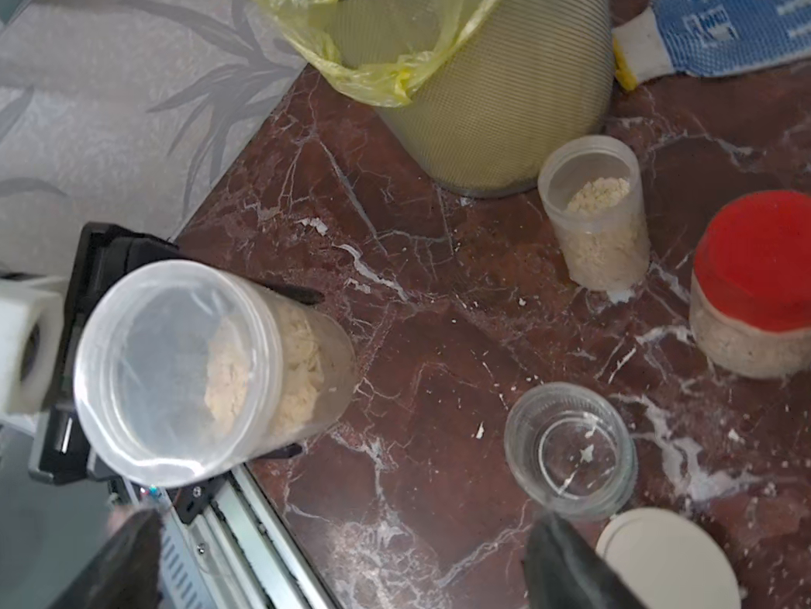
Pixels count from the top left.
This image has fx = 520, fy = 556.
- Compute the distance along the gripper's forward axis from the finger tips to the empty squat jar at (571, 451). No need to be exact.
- 23 centimeters.
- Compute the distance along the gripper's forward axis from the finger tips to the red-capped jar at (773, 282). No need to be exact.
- 18 centimeters.
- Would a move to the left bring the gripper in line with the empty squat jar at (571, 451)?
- No.
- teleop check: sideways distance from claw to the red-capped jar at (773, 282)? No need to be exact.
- 23 centimeters to the right.
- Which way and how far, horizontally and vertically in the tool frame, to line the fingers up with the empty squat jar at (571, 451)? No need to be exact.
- 18 centimeters to the right / 23 centimeters down.
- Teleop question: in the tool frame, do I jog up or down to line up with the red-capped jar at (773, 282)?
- Down.
